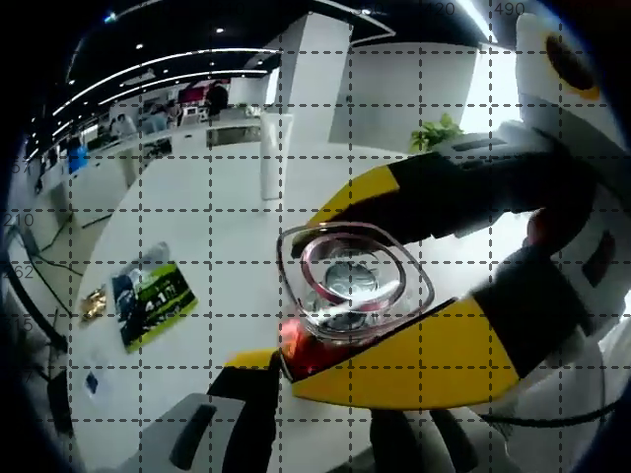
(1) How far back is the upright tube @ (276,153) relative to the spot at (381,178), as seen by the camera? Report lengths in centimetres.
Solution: I'd say 23 cm.
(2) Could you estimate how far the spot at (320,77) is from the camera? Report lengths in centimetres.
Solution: Approximately 187 cm.
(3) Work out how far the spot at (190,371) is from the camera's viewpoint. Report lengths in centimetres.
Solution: 15 cm.
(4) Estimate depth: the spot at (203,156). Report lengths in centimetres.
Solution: Looks like 68 cm.
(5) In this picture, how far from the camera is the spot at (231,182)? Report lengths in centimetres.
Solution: Looks like 48 cm.
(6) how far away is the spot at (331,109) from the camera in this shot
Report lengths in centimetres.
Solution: Estimated at 227 cm.
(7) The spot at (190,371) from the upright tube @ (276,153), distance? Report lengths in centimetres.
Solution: It comes to 32 cm.
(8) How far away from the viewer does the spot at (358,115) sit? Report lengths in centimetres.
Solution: That's 263 cm.
